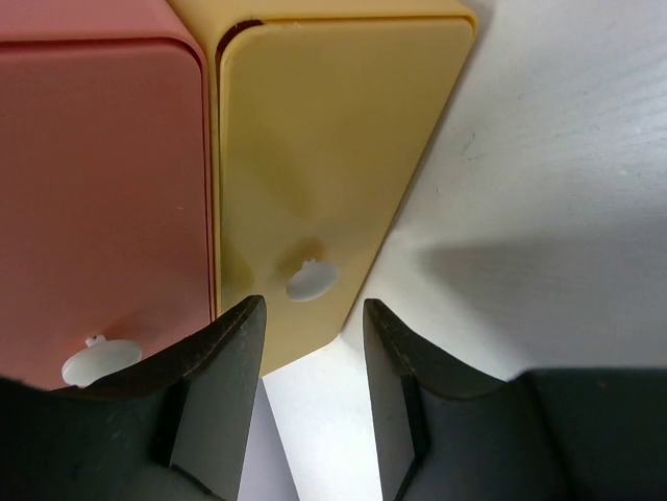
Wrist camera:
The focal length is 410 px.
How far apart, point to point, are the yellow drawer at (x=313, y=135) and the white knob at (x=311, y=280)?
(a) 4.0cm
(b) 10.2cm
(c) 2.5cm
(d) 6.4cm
d
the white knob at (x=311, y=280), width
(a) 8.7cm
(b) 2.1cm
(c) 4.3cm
b
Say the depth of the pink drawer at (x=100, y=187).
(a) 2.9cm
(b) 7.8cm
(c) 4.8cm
b
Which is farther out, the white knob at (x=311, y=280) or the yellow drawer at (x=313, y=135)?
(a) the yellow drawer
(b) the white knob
b
